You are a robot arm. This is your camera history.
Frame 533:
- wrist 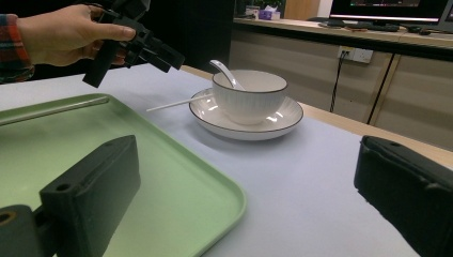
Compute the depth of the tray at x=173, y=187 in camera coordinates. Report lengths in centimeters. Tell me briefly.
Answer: I'd say 24.1 cm.
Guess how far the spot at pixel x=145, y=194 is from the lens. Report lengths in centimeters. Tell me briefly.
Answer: About 23.2 cm from the camera.
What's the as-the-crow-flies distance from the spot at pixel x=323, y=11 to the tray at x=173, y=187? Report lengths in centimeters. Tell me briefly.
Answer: Close to 273.1 cm.
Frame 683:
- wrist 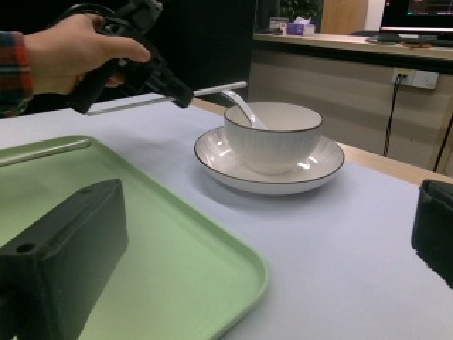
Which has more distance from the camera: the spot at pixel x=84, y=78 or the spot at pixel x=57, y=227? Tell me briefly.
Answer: My answer is the spot at pixel x=84, y=78.
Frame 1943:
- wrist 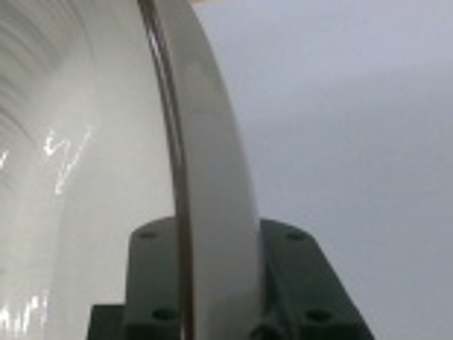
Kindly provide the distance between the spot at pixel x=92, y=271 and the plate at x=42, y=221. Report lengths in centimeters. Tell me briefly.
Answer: Somewhere around 2.5 cm.
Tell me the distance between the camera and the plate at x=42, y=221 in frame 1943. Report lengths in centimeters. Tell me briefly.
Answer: 19.2 cm.
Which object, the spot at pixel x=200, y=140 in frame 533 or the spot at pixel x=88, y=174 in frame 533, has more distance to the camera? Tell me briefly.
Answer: Looks like the spot at pixel x=200, y=140 in frame 533.
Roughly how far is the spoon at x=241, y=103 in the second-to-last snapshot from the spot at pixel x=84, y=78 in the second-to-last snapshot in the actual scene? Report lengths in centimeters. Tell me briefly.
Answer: approx 18.2 cm
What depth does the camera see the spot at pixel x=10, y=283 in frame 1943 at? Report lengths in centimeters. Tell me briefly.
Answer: 19.6 cm.
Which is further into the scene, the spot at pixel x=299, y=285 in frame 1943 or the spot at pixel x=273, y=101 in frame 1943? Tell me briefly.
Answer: That's the spot at pixel x=273, y=101 in frame 1943.
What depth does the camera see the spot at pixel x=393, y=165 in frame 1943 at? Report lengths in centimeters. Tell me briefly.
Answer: It's 26.0 cm away.
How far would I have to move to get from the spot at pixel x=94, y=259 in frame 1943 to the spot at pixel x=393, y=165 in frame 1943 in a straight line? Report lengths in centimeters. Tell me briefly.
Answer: About 13.4 cm, straight-line.
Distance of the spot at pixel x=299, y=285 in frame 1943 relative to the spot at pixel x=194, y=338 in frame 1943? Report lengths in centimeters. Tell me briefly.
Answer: Best guess: 1.7 cm.
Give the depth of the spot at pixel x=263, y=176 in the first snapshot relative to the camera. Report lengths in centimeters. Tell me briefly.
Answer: 27.0 cm from the camera.
